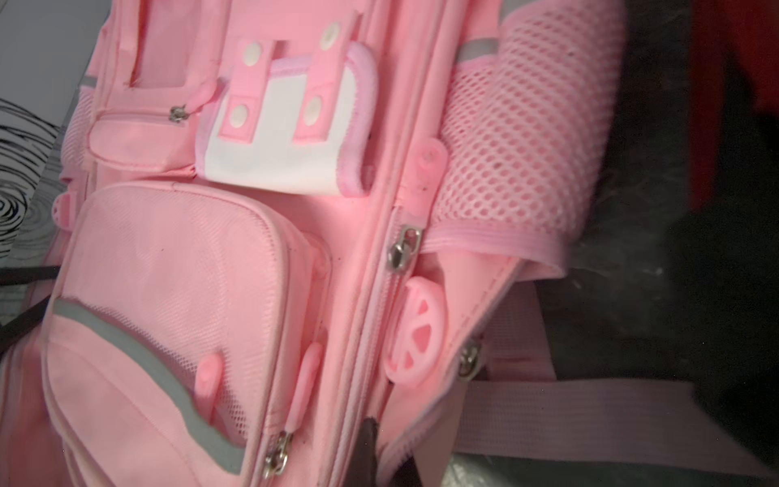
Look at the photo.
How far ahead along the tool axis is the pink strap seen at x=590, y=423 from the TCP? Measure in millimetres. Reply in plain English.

Projected onto the approach axis, the distance from the fingertips to the pink strap seen at x=590, y=423 comes to 7 millimetres.

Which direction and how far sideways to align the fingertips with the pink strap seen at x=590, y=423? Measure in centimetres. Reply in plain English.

Taken left-right from the claw, the pink strap seen at x=590, y=423 is located 8.3 centimetres right.

